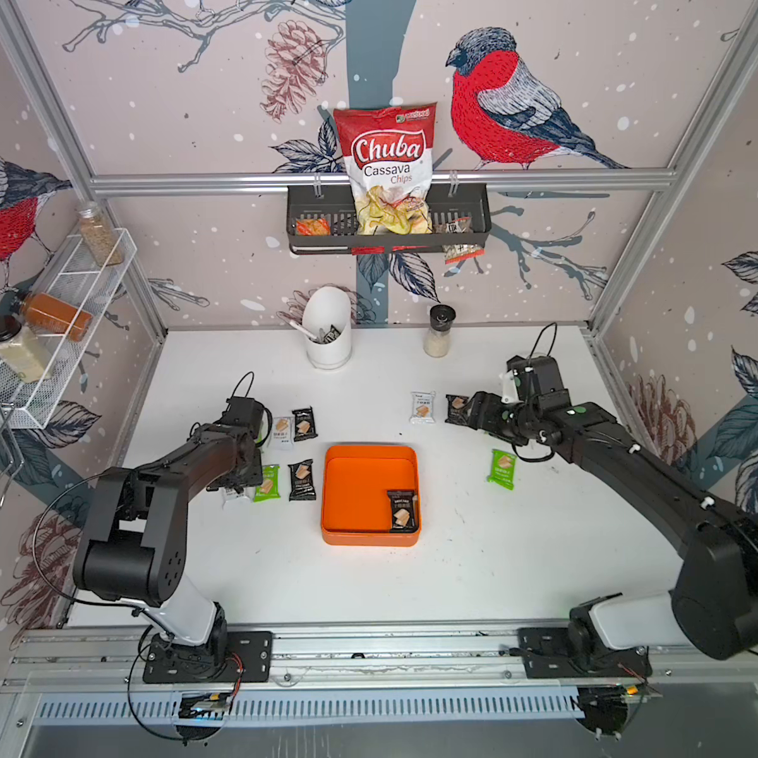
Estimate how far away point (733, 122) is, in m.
0.832
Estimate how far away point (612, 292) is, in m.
1.163
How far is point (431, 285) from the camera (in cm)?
120.9
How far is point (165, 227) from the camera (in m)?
1.053
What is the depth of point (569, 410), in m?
0.631
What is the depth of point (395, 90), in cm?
84.9
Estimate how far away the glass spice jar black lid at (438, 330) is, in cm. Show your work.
Real size ≈ 13.5 cm
Endpoints: (434, 357), (443, 304)
Apparent size = √((443 − 434)² + (357 − 304)²) = 54 px
Focal length ≈ 460 px
Distance from the camera = focal length × real size / apparent size = 460 × 13.5 / 54 = 115.0 cm
